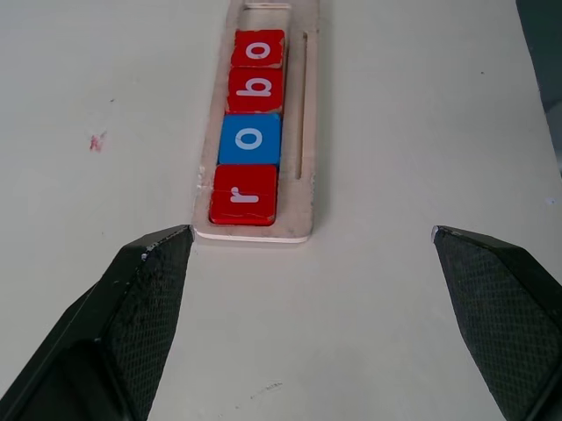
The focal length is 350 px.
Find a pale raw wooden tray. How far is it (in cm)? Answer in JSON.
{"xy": [295, 17], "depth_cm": 22.4}
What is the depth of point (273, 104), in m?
0.193
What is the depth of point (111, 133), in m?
0.201
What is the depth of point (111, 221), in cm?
18.1
